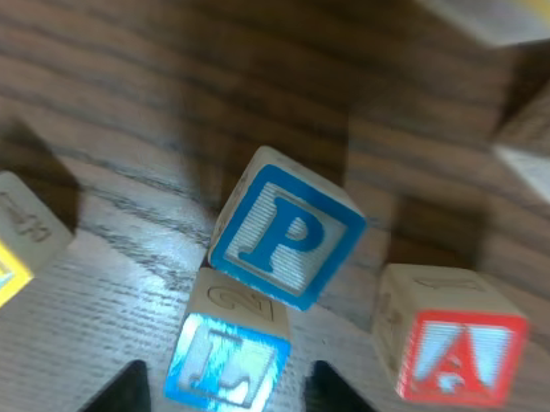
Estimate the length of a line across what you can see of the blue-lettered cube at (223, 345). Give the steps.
Actual size ≈ 2.9 cm
Endpoints: (182, 331), (282, 366)
Apparent size = √((282 − 182)² + (366 − 331)²) = 106 px
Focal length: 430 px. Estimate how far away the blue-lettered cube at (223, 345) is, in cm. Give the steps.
Distance from the camera = focal length × actual size ÷ apparent size = 430 × 2.9 ÷ 106 = 11.8 cm
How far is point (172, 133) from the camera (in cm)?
12.9
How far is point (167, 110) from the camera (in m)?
0.127
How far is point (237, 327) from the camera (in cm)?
11.4
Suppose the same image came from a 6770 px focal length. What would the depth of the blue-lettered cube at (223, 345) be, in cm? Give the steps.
Distance from the camera = focal length × actual size ÷ apparent size = 6770 × 2.9 ÷ 106 = 185.2 cm
